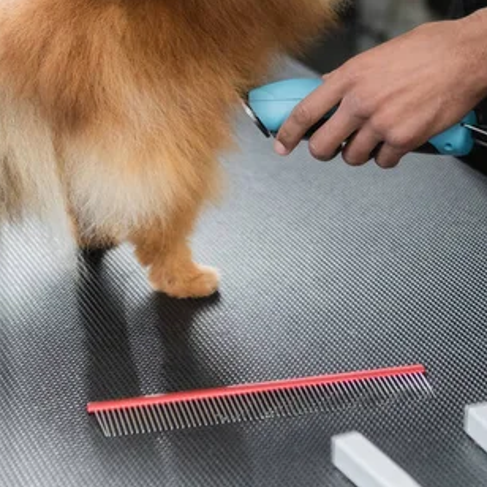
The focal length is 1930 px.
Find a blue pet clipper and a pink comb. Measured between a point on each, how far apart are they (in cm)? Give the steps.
Blue pet clipper: at (298, 90), depth ≈ 117.4 cm
Pink comb: at (258, 400), depth ≈ 112.9 cm
Gap across the image ≈ 18.3 cm
Depth gap = 117.4 - 112.9 = 4.5 cm
Distance = sqrt(gap across the image^2 + depth gap^2) = sqrt(18.3^2 + 4.5^2) = 18.8 cm
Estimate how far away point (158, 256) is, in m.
1.22
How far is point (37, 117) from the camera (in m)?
1.16
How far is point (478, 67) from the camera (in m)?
1.15
